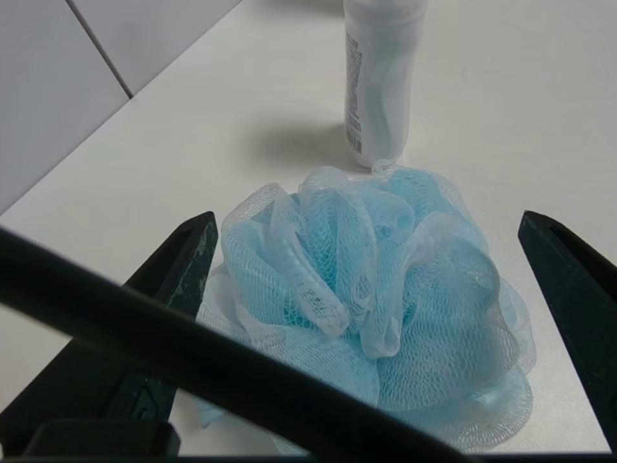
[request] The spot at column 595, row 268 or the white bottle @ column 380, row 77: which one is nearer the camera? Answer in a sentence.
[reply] Of the two, the spot at column 595, row 268 and the white bottle @ column 380, row 77, the one nearest the camera is the spot at column 595, row 268.
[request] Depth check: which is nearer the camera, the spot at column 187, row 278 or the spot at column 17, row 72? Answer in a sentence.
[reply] Of the spot at column 187, row 278 and the spot at column 17, row 72, the shallower in depth is the spot at column 187, row 278.
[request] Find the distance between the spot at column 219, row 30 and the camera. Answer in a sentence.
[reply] From the lens, the spot at column 219, row 30 is about 0.373 meters away.
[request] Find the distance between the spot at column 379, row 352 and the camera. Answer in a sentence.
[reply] The range from the camera to the spot at column 379, row 352 is 0.128 meters.
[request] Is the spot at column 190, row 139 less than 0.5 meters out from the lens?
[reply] Yes
